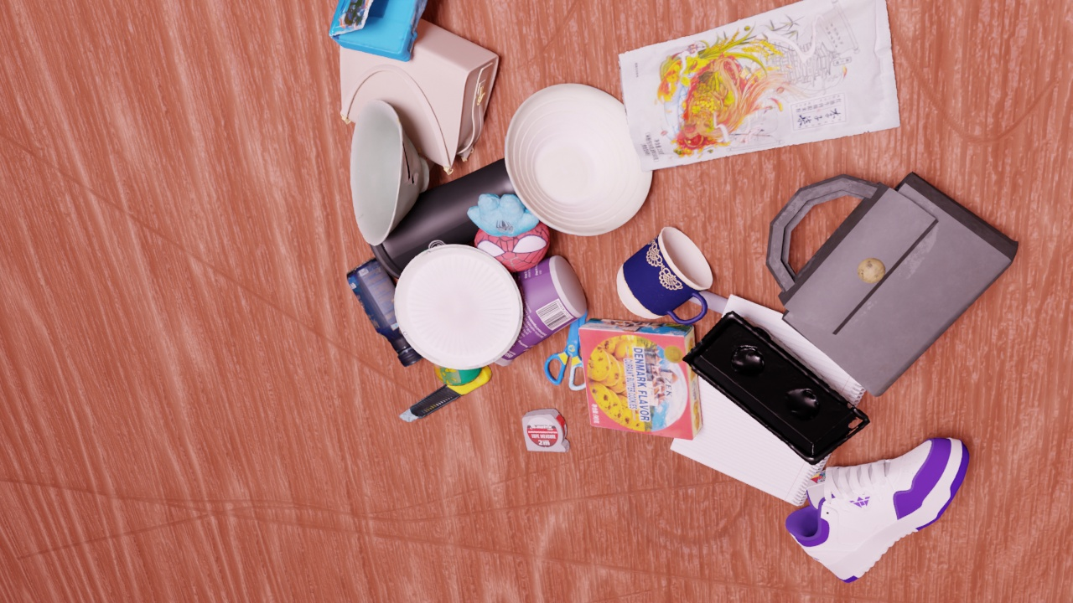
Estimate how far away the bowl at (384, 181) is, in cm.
92.7
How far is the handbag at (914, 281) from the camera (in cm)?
78.9
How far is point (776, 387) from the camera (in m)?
0.832
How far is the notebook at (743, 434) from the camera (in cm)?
93.6
